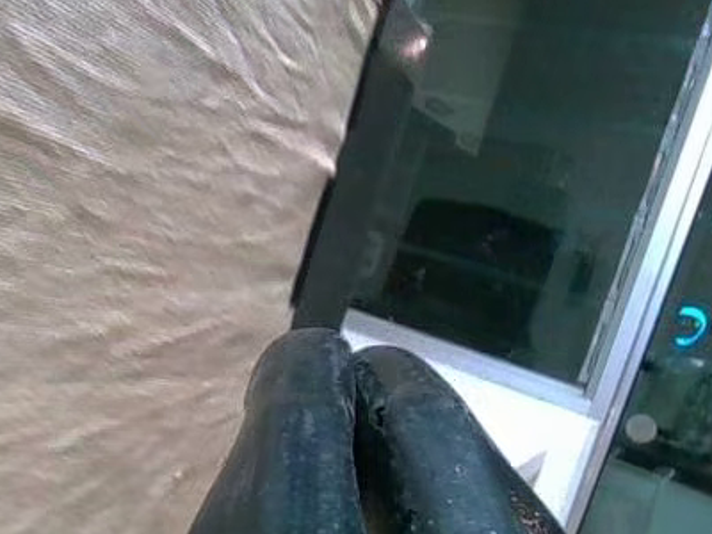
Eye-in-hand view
Estimate, in the real 3D scene, the distance from the surface at x=253, y=429 to the surface at x=705, y=47. Measure in cm. Round it. Number only. 132
From the camera, how far is the surface at x=113, y=317? Measure in cm. Round it. Number only. 26
Which sits further from the lens, the surface at x=253, y=429 or the surface at x=52, y=6? surface at x=52, y=6
